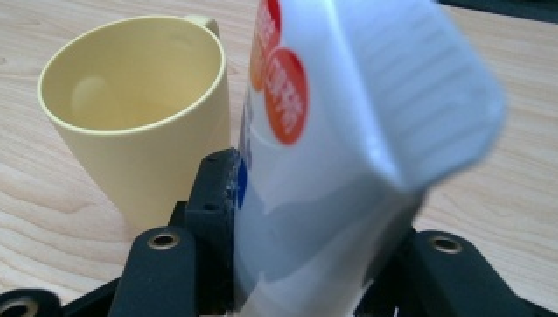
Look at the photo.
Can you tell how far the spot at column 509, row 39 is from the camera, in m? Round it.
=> 0.36
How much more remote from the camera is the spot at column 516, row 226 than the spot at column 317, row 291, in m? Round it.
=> 0.17
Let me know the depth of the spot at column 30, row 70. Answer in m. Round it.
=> 0.33
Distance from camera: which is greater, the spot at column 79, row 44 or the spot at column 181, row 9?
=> spot at column 181, row 9
